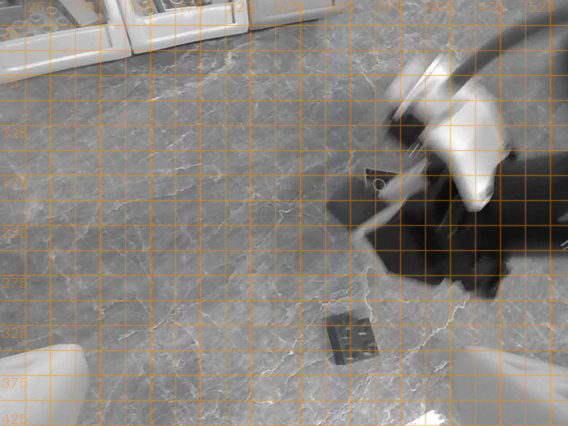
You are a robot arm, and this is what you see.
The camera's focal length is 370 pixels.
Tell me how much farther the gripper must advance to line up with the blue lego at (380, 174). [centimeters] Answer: 26.8 cm
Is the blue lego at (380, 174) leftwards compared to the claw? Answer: Nope
